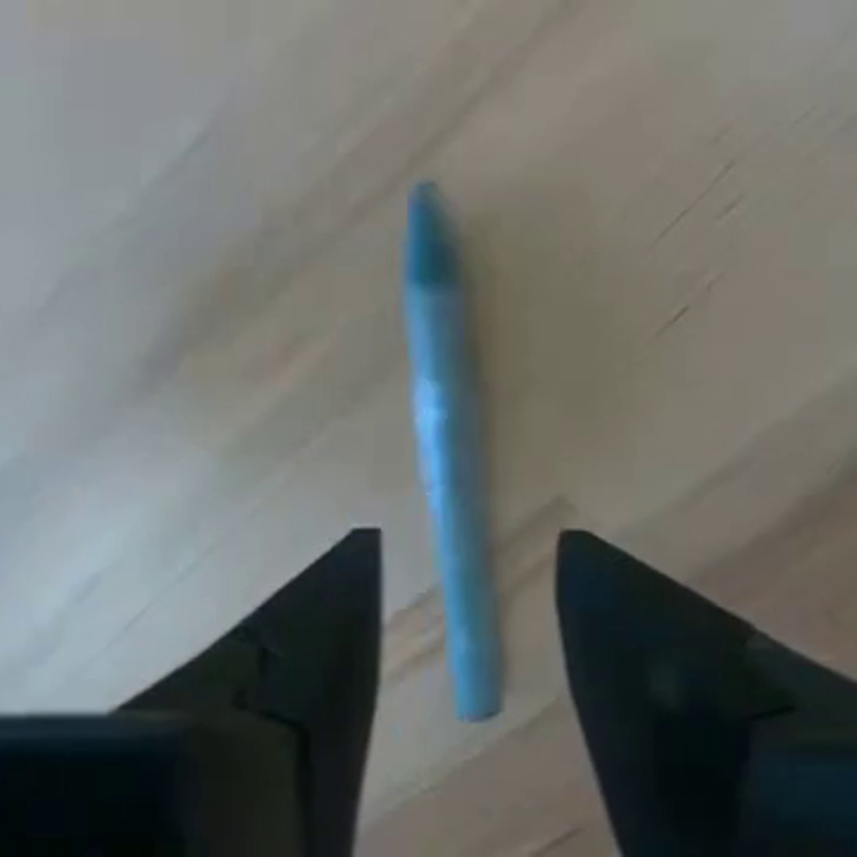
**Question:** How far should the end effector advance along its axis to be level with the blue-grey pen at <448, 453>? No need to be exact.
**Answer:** 2 cm more.

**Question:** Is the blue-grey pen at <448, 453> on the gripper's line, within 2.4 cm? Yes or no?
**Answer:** yes

